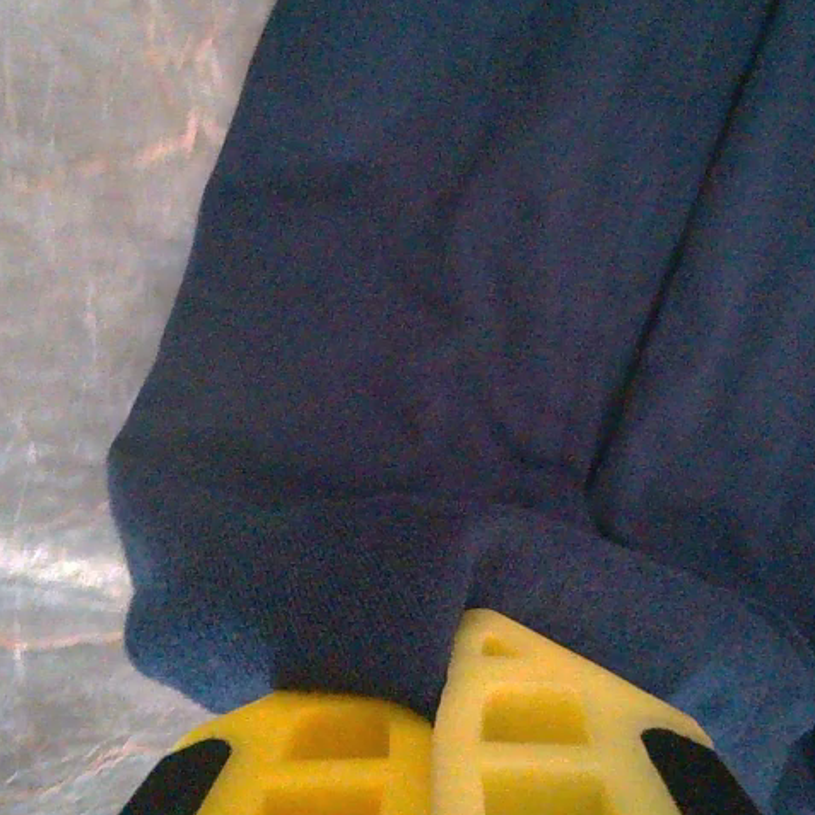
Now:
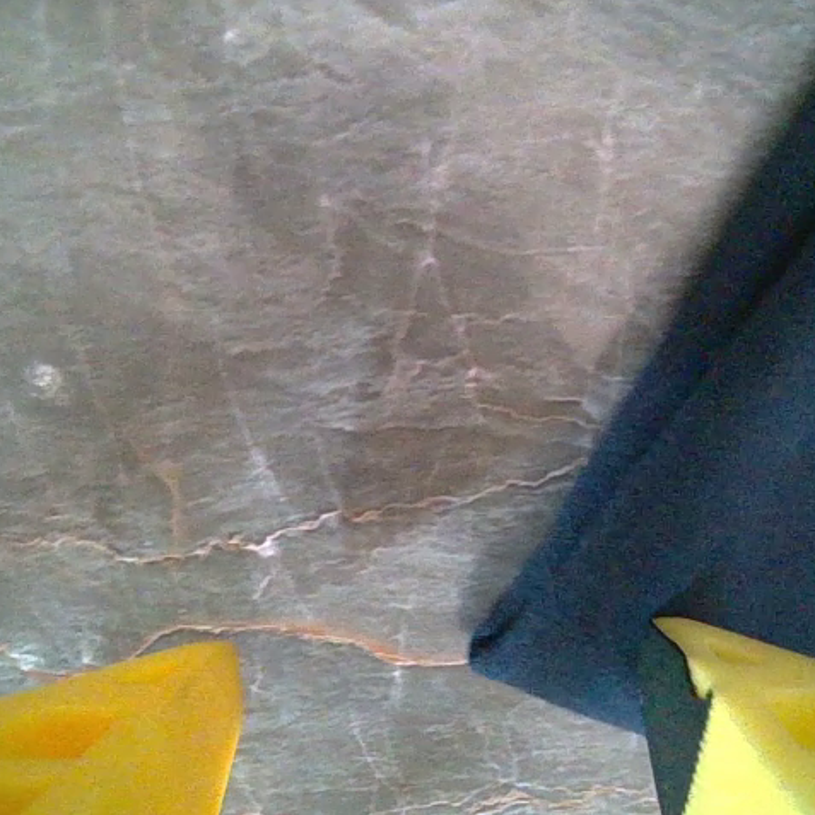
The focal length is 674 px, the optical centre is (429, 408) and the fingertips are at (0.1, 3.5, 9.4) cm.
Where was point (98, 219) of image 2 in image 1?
out of view
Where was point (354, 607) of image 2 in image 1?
out of view
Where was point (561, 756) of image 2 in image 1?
[160, 708]
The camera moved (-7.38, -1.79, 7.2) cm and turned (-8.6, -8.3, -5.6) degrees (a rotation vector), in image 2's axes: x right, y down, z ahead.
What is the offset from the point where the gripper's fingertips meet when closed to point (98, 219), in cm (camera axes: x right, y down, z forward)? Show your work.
In image 1: out of view, so can't triangulate
Estimated depth ≈ 8.0 cm
Right of the camera = (x − centre x) × depth / focal length = (98 − 429) × 8.0 / 674 = -3.9 cm
Down from the camera = (y − centre y) × depth / focal length = (219 − 408) × 8.0 / 674 = -2.2 cm
From the fingertips = (right, down, depth) − fingertips = (-3.9, -2.2, 8.0) − (0.1, 3.5, 9.4) = (-4.0, -5.7, -1.4) cm
Between the fingers? no
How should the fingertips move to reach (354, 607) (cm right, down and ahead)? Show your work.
In image 1: out of view, so can't triangulate
Estimated depth ≈ 10.4 cm
Right of the camera = (x − centre x) × depth / focal length = (354 − 429) × 10.4 / 674 = -1.2 cm
Down from the camera = (y − centre y) × depth / focal length = (607 − 408) × 10.4 / 674 = 3.1 cm
From the fingertips = (right, down, depth) − fingertips = (-1.2, 3.1, 10.4) − (0.1, 3.5, 9.4) = (-1.3, -0.4, 1.0) cm
Between the fingers? maybe
